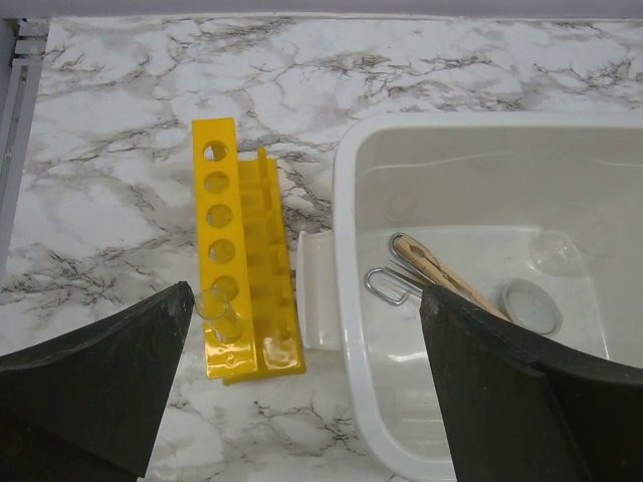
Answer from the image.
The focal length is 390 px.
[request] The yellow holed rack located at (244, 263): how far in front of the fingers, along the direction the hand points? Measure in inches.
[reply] 4.5 in
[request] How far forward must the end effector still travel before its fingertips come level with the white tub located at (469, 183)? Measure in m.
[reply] 0.188 m
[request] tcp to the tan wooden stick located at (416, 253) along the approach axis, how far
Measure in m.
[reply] 0.183 m
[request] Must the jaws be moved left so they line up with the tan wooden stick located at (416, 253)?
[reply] No
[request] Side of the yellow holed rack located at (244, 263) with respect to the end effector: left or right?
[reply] Left
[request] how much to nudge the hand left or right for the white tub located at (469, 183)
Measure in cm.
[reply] 13.8 cm to the right
